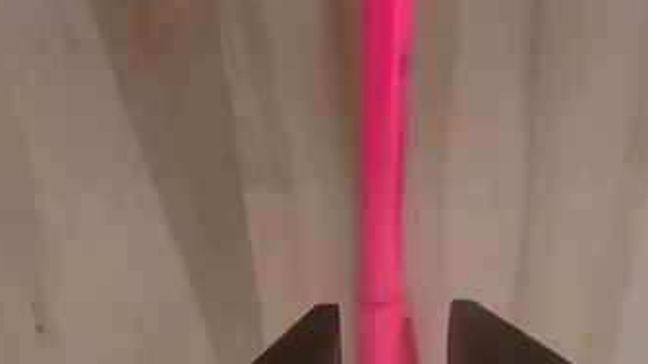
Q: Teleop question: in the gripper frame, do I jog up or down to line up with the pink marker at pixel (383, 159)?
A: up
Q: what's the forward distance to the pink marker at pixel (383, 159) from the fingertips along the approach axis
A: 3.4 cm
